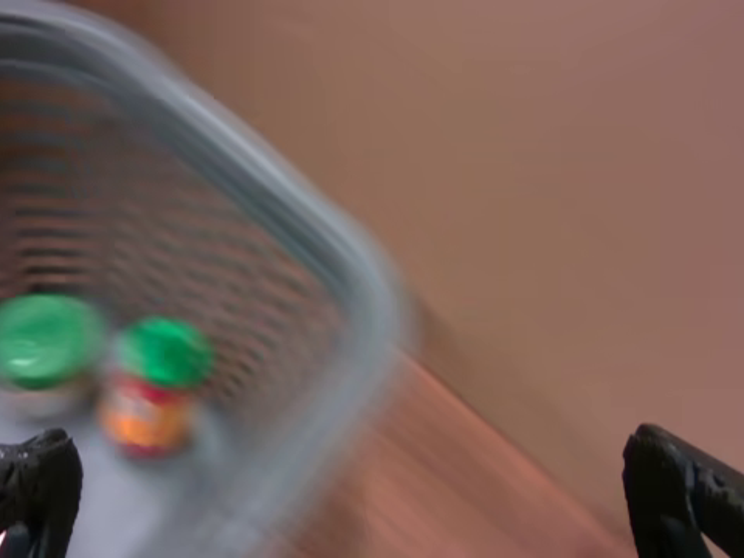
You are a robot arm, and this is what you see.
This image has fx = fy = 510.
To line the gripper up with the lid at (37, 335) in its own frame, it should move 22.2 cm left and 11.2 cm down.
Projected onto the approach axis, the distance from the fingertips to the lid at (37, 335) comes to 21.8 cm.
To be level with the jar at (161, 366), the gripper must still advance 17.5 cm.
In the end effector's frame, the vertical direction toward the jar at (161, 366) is down.
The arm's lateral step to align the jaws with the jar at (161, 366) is 12.0 cm left.
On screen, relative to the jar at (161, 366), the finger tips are lower.
